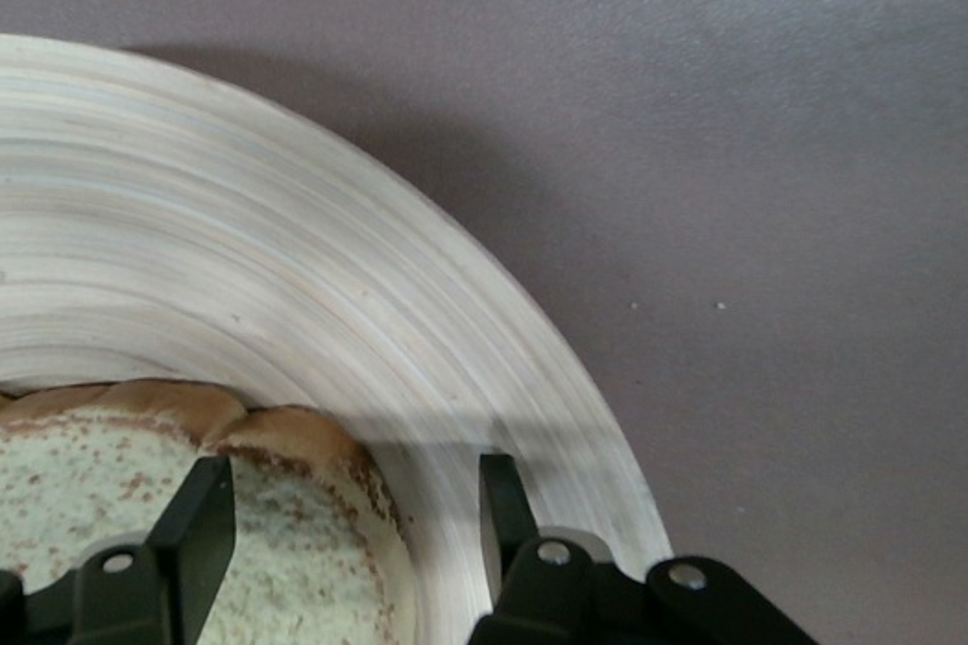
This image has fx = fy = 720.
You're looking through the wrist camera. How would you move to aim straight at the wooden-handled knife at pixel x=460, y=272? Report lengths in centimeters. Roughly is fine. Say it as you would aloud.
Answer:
Can't see any wooden-handled knife.
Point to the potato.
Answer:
Not found.
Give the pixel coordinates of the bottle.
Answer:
Not in frame.
